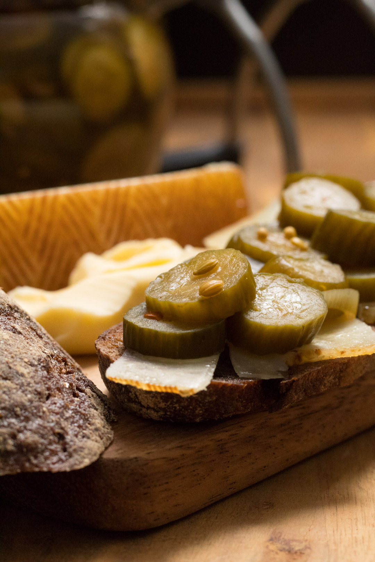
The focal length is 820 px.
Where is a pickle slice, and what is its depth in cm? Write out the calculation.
Location: (203, 288)
Edge pixels: (147, 303), (252, 274)
Size in pixels = √((252 - 147)² + (303 - 274)²) = 109 px
Real size ≈ 3.2 cm
Distance from the camera = focal length × real size / size in pixels = 820 × 3.2 / 109 = 24.1 cm
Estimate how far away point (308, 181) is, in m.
0.328
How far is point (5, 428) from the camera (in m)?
0.211
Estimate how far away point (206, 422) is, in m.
0.239
